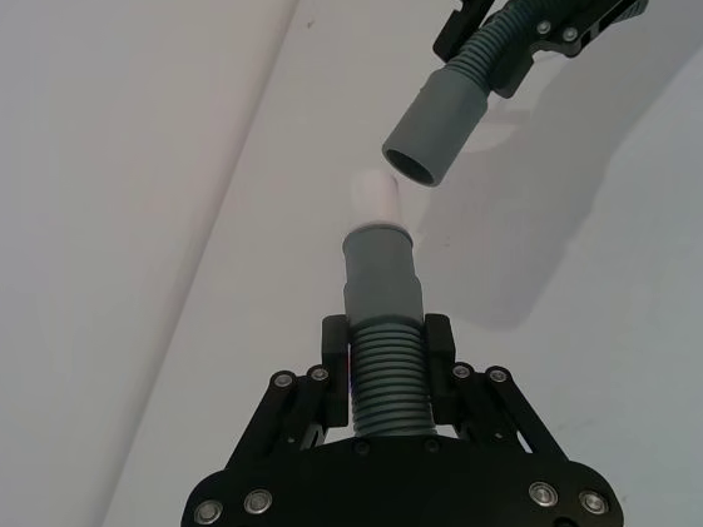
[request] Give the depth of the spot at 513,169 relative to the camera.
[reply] 10.7 inches.
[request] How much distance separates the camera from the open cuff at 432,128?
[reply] 6.7 inches.
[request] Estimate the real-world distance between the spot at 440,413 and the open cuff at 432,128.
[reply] 3.8 inches.
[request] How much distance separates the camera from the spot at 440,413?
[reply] 4.8 inches.
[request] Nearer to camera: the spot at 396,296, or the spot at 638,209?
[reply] The spot at 396,296.
